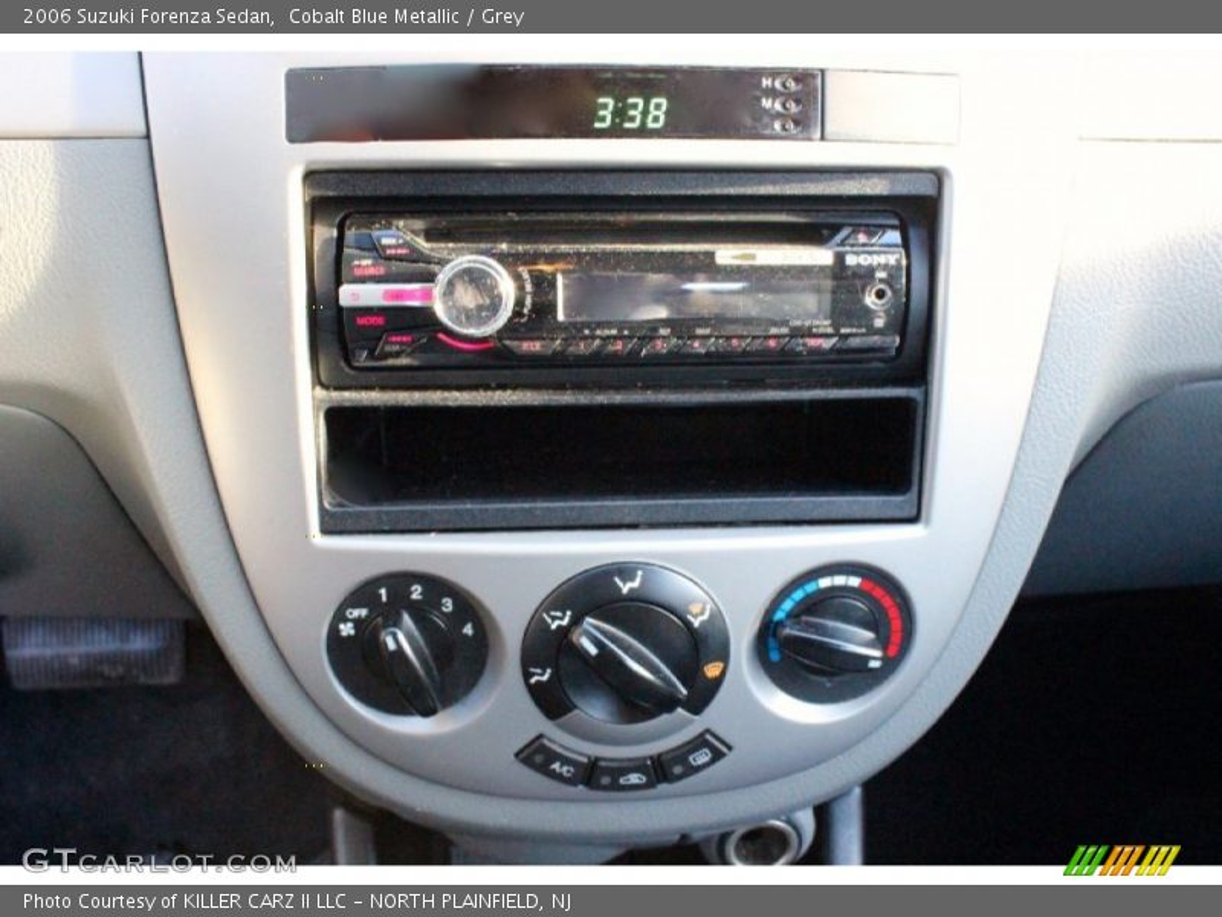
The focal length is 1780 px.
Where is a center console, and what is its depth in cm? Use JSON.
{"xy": [599, 419], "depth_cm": 57.6}
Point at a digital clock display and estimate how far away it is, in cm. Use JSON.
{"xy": [552, 101], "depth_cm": 50.3}
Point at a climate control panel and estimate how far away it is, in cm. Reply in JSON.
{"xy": [623, 664], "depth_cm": 53.8}
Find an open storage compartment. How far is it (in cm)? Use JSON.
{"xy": [623, 462], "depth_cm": 57.6}
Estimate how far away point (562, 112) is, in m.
0.50
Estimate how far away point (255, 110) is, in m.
0.50
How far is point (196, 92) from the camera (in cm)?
50.5
